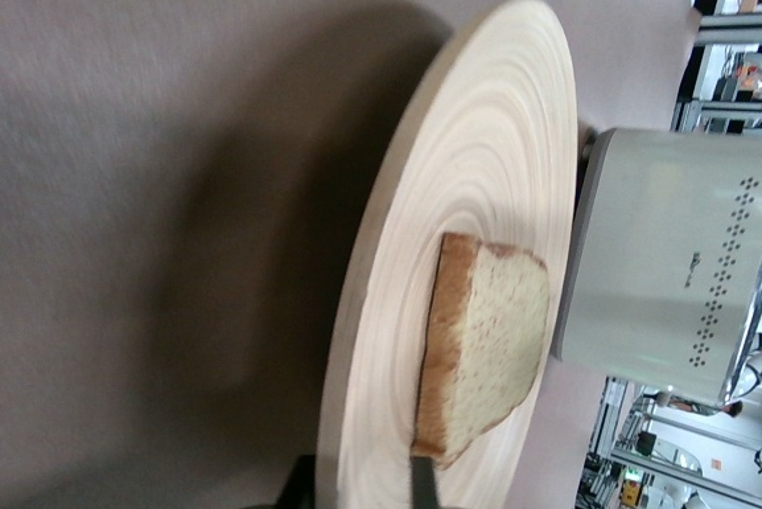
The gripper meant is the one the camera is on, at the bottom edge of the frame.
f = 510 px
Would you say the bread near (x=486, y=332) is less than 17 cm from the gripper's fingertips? yes
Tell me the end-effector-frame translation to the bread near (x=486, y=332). right 5.3 cm, up 4.5 cm and forward 8.6 cm
